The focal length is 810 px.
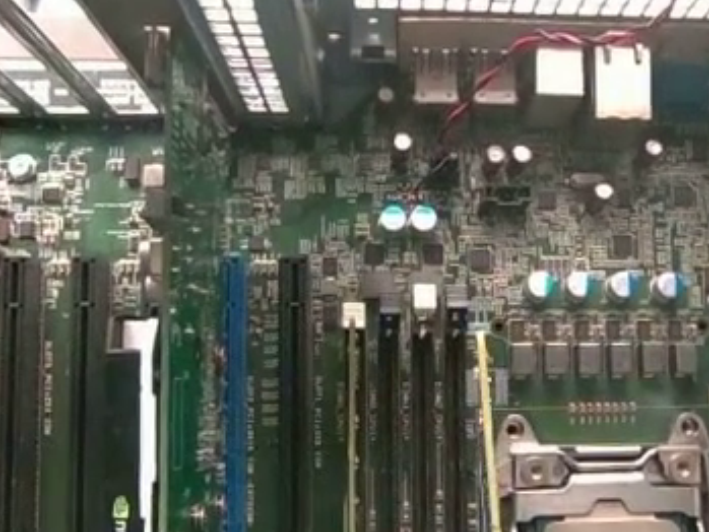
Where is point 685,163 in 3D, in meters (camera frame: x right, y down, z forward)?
(0.109, -0.034, 0.257)

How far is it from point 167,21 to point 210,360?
0.275 ft

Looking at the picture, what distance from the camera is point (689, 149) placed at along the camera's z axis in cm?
25.8

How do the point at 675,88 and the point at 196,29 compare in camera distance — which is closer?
the point at 196,29

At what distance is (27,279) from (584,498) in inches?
7.03

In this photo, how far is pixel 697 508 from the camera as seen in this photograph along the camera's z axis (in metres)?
0.231

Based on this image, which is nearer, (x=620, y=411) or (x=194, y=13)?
(x=194, y=13)

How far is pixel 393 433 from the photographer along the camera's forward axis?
244 millimetres

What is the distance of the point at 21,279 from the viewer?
24.9cm

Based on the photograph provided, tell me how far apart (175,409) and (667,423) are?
0.494 feet

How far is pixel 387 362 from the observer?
9.66 inches

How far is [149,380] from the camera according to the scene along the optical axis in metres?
0.183

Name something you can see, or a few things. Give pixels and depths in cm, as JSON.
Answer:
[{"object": "graphics card", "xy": [122, 518], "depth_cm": 17.8}]

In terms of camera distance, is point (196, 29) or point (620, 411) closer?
point (196, 29)

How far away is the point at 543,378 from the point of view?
0.246 m

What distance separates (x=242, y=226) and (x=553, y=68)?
10.6 centimetres

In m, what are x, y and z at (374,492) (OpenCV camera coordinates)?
(0.006, 0.069, 0.240)

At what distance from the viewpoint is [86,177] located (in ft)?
0.868
